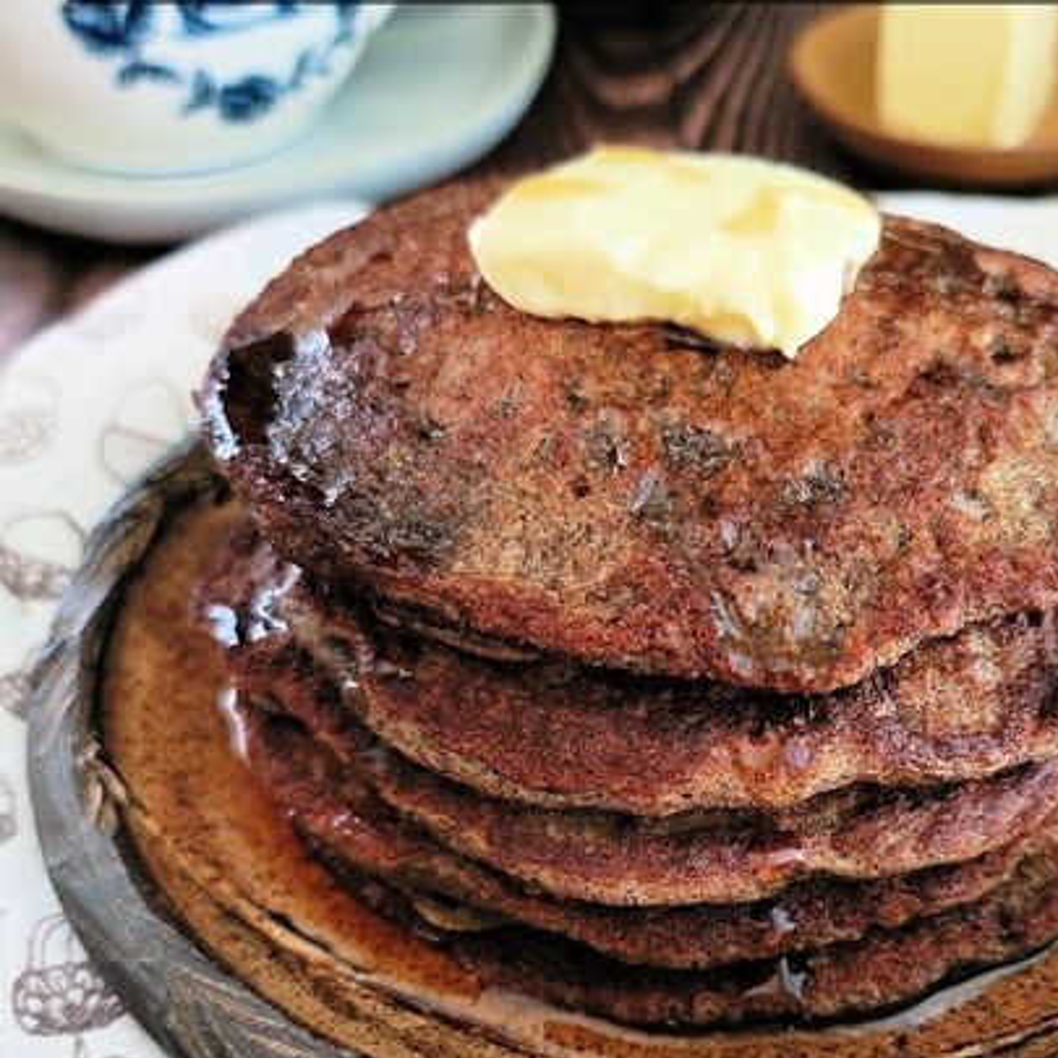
[request] What depth does the camera see the wooden plate at (1048,155) at in cm?
[reply] 54 cm
[request] Give me the depth of the pat of butter at (677,246). (Unit: cm)
[reply] 35 cm
[request] Kindly provide the distance between the top pancake at (706,455) and the stack of pancakes at (711,615). (Unit: cm)
[reply] 2 cm
[request] Estimate the camera's range to the top pancake at (706,455). (Unit: cm)
[reply] 34 cm
[request] what depth is the stack of pancakes at
(Unit: cm)
[reply] 32 cm
[request] What is the distance between the camera and the spot at (662,205) in cm?
[reply] 36 cm
